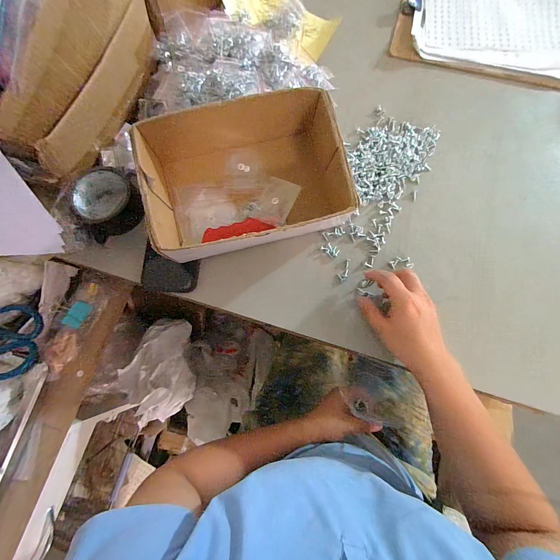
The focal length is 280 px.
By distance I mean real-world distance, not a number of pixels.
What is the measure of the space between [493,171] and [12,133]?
632 millimetres

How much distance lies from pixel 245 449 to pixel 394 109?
58.2 cm

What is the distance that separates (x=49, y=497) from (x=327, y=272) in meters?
0.601

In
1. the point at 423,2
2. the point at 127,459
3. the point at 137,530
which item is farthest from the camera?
the point at 127,459

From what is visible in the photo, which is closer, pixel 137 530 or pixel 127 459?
pixel 137 530

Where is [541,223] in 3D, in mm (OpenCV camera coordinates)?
(385, -83, 417)

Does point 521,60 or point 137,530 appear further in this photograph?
point 521,60

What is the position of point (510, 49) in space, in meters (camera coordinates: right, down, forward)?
(0.404, -0.404, 0.497)

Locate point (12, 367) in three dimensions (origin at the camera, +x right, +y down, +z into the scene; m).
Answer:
(-0.382, 0.124, 0.404)

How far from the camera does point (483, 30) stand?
50.6 cm

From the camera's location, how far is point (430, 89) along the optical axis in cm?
47.2

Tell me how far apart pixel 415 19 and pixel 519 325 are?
1.807 feet

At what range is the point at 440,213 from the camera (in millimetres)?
431

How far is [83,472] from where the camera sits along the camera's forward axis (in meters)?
0.858

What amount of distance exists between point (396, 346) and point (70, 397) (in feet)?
1.729

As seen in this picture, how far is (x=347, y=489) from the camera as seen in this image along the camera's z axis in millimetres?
297

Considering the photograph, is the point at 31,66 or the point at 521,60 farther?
the point at 521,60

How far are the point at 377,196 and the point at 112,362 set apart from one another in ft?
2.039

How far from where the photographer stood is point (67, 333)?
46.2 centimetres

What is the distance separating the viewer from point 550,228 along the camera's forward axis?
414 mm

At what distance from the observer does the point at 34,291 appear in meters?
0.442

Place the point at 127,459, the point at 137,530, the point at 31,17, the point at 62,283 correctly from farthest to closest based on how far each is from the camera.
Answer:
the point at 127,459, the point at 62,283, the point at 31,17, the point at 137,530

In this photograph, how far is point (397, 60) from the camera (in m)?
0.496
